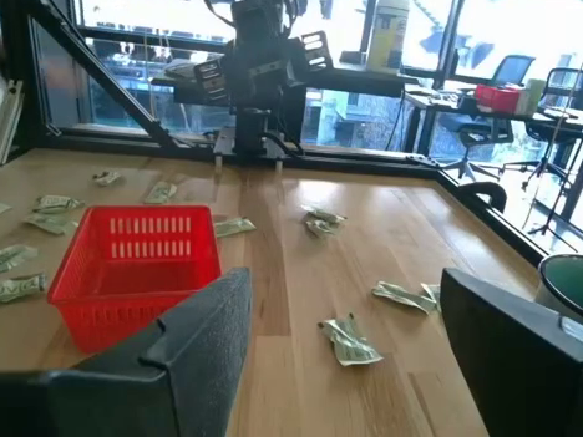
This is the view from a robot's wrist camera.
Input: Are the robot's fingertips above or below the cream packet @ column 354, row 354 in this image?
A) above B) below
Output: A) above
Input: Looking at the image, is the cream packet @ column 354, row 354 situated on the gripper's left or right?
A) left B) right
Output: B) right
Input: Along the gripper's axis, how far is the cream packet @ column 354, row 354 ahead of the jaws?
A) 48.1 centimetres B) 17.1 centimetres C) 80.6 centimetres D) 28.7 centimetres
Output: B) 17.1 centimetres
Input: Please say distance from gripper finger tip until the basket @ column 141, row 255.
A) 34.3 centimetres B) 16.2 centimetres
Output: A) 34.3 centimetres
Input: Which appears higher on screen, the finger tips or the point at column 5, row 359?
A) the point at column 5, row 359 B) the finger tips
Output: B) the finger tips
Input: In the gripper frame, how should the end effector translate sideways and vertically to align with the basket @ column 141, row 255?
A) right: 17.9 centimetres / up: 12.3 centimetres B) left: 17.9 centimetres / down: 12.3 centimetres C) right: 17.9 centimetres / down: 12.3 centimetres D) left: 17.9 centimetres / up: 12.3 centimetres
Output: B) left: 17.9 centimetres / down: 12.3 centimetres
